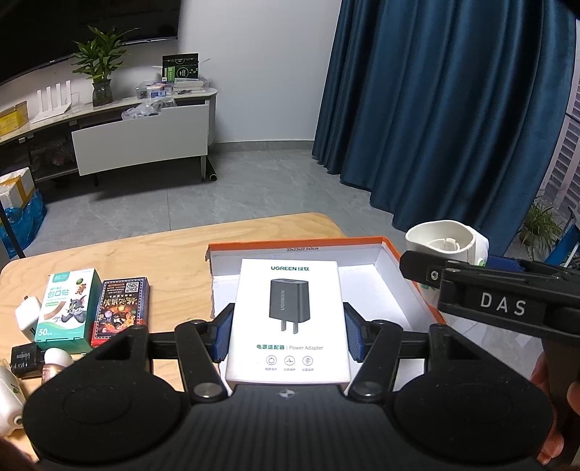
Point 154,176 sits 127.0cm from the camera.
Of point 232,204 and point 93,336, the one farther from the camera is point 232,204.
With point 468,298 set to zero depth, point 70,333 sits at 9.3cm.
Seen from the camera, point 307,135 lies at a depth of 172.7cm.
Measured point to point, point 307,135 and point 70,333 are 178.6cm apart.
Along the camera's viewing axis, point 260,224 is 41.8cm out.
